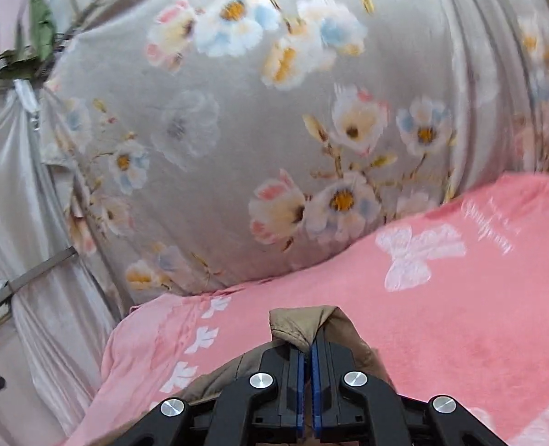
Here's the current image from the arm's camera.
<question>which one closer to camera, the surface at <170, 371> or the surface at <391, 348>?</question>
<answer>the surface at <391, 348></answer>
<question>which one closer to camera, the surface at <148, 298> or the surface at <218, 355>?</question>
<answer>the surface at <218, 355></answer>
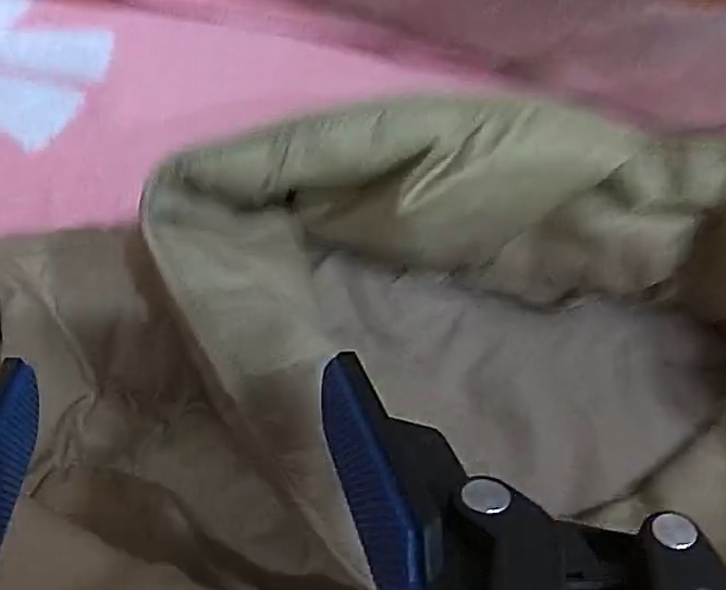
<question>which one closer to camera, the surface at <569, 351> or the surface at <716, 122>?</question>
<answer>the surface at <569, 351></answer>
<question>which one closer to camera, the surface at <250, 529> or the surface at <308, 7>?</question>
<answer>the surface at <250, 529></answer>
